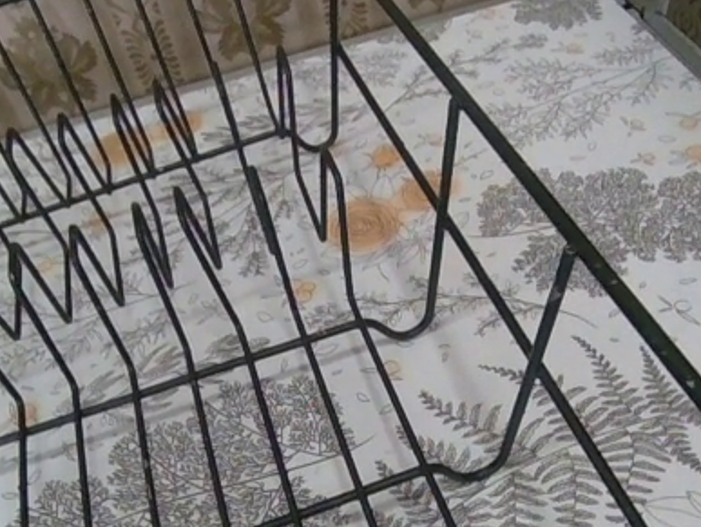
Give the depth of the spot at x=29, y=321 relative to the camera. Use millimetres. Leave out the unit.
368
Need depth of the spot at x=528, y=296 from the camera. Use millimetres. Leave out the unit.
334
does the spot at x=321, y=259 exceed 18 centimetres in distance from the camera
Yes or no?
Yes.
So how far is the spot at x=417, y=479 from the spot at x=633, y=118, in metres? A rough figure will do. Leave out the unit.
0.25
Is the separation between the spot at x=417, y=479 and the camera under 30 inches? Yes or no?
Yes.
